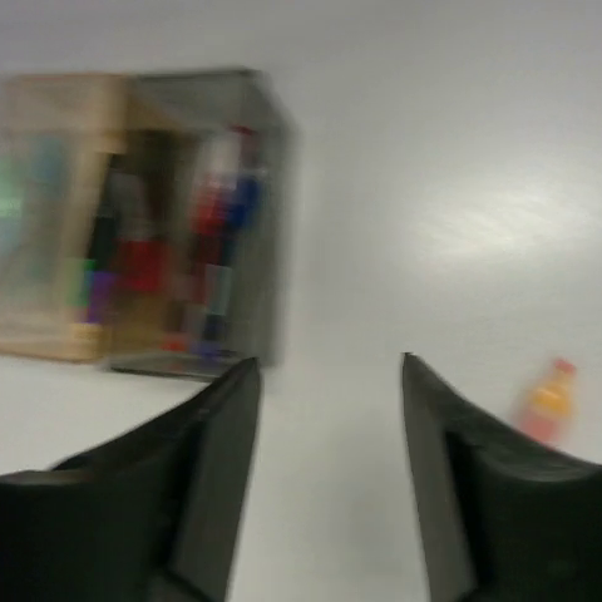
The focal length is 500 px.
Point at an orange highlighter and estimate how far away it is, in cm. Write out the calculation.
Position in the image: (547, 414)
Endpoints: (533, 390), (572, 412)
Size in pixels = √((572 - 533)² + (412 - 390)²) = 45 px
Real size ≈ 2.3 cm
Distance from the camera = focal length × real size / size in pixels = 500 × 2.3 / 45 = 25.6 cm
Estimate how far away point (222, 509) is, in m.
0.102
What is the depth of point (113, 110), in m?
0.290
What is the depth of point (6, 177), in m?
0.352
